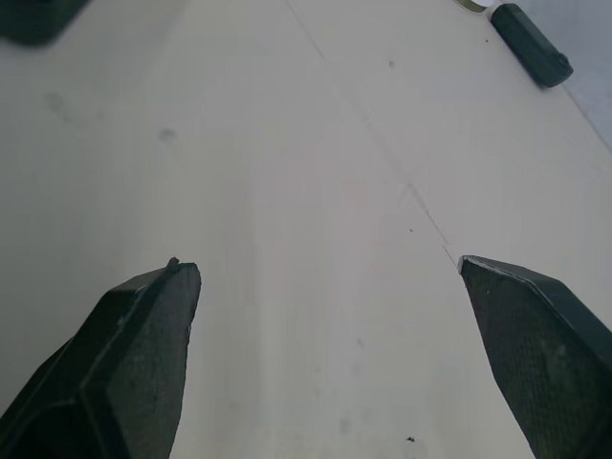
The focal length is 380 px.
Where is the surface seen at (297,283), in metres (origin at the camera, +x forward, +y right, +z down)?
(0.184, -0.003, 0.026)

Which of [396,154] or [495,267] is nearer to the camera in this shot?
[495,267]

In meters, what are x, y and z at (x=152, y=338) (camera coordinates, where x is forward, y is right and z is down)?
(0.068, -0.027, 0.020)

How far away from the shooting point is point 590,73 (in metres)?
0.470

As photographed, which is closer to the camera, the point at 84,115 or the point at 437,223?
the point at 84,115

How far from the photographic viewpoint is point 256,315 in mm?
167

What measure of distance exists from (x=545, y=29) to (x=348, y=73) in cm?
38.4

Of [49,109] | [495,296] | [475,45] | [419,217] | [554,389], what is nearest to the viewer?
[554,389]

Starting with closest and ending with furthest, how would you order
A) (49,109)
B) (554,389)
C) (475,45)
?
(554,389), (49,109), (475,45)

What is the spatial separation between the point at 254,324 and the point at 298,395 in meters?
0.035

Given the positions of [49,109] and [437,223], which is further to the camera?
[437,223]

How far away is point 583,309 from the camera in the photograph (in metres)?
0.063

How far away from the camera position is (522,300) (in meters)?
0.072

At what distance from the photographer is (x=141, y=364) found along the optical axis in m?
0.063

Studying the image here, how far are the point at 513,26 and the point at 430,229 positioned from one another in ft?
1.191

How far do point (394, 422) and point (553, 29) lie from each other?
543 mm

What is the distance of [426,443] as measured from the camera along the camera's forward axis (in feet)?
0.553

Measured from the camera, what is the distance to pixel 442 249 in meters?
0.240

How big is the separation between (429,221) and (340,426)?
0.462ft

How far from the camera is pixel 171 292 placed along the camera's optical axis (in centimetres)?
8.0

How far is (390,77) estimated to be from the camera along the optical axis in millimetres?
296

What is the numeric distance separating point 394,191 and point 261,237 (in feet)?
0.337

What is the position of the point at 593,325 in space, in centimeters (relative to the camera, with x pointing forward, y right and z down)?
(6.0, 4.7, 1.5)
